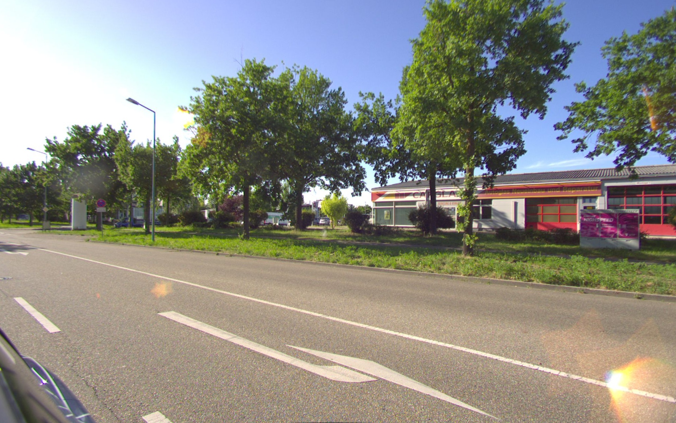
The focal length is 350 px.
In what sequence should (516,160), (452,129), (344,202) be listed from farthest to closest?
(344,202)
(516,160)
(452,129)

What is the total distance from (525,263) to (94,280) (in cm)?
1153

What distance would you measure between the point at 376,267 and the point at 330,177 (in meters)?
14.4

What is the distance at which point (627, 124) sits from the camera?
14.3 meters

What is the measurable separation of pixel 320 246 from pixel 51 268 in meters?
9.63

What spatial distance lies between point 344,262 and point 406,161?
1055cm

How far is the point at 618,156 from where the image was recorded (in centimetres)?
1850

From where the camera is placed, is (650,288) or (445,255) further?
(445,255)

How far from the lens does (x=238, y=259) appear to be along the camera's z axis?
584 inches

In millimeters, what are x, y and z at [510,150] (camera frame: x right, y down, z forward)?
(9496, -3078, 18732)

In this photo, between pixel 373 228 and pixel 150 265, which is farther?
pixel 373 228

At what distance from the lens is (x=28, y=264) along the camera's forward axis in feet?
39.5

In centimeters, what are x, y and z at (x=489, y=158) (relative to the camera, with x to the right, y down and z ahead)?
(866, -279, 1943)

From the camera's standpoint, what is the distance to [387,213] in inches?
1434

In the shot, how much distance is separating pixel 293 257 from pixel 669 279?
11199mm

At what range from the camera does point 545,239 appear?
17.9 m

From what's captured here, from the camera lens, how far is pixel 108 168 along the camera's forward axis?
3292 centimetres

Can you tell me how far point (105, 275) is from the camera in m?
9.62

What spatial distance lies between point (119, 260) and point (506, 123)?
1460 centimetres

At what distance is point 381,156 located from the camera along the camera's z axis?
20699mm

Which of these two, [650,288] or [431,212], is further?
[431,212]

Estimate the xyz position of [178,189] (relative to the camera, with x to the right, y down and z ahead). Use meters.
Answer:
(-19.65, -2.63, 44.78)

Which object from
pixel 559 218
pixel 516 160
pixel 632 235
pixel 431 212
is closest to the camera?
pixel 632 235
